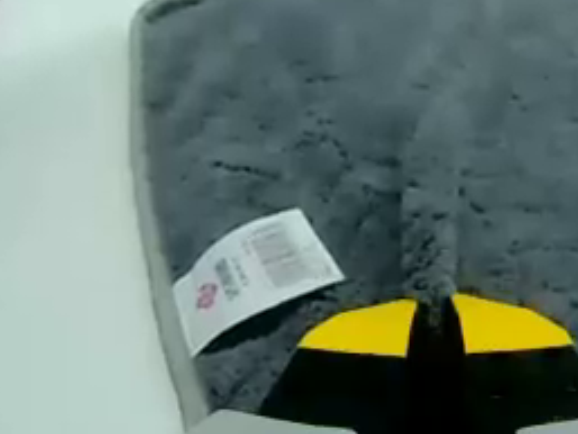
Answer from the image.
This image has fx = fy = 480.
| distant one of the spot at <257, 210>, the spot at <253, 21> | The spot at <253, 21>. |
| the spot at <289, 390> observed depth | 3.3 inches. |
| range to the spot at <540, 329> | 3.5 inches. |
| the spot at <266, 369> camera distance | 4.8 inches. |
